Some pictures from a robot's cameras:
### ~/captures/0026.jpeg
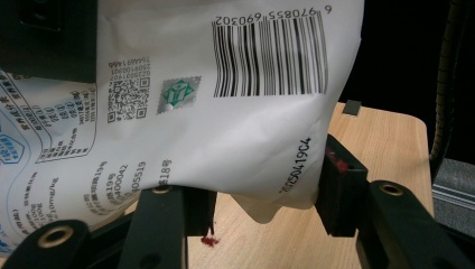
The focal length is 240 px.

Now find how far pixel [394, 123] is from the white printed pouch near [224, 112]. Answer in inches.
About 13.7 inches.
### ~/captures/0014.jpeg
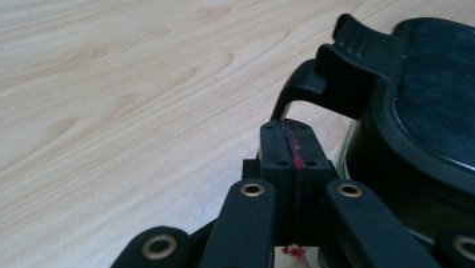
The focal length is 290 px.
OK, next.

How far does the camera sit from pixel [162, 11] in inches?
About 10.3 inches.
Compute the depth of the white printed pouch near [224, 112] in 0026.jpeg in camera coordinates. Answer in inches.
About 2.7 inches.
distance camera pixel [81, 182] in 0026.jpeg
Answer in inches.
About 2.9 inches.
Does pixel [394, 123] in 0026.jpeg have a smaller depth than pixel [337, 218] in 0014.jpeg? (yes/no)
No.
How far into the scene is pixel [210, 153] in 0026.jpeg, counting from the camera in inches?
About 2.6 inches.
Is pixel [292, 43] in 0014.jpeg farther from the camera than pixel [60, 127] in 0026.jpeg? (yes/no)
Yes.
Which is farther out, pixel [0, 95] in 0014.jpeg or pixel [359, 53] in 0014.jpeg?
Pixel [0, 95] in 0014.jpeg.
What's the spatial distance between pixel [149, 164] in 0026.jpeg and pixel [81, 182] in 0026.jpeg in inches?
About 0.9 inches.
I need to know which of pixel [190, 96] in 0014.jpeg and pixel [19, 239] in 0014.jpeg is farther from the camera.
Pixel [190, 96] in 0014.jpeg.
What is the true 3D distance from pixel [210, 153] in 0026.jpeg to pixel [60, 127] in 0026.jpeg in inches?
About 2.1 inches.
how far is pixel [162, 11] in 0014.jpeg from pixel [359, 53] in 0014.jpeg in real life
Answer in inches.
About 8.8 inches.
